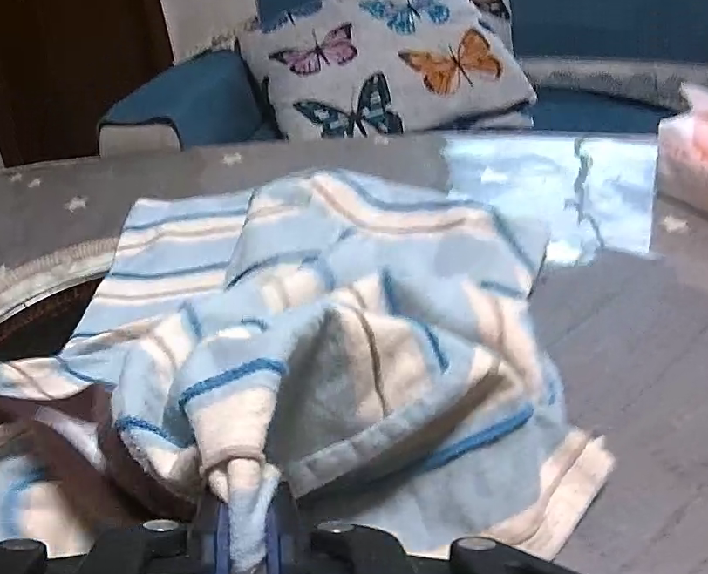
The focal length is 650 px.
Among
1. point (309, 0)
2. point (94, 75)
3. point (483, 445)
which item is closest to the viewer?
point (483, 445)

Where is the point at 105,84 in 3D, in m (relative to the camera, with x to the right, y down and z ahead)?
(-0.926, -0.799, 2.279)

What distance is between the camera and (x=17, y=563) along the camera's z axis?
73 mm

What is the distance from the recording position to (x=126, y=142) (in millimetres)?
1299

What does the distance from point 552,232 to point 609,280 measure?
0.06m

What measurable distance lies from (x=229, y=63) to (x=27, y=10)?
1.30m

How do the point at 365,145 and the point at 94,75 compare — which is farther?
the point at 94,75

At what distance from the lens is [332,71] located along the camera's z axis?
1.48 metres

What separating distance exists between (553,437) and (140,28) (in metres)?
2.31

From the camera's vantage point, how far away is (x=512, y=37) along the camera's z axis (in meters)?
1.69

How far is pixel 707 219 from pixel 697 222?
0.01 metres

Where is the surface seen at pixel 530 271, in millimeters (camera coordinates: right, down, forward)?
(101, -10, 360)

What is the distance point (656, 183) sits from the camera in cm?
45.1

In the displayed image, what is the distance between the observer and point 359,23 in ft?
4.98

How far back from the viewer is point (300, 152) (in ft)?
1.90

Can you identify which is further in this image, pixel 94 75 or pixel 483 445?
pixel 94 75

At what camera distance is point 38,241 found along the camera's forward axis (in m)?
0.48
